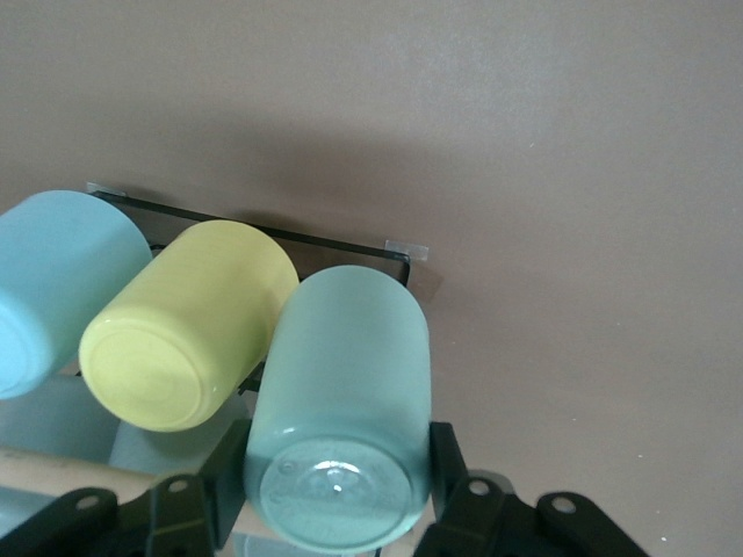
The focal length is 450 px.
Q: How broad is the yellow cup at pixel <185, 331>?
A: 6.1 centimetres
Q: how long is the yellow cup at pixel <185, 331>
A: 10.1 centimetres
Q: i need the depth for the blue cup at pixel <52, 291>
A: 17.9 centimetres
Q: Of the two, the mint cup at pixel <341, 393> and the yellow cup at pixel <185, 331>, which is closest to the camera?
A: the mint cup
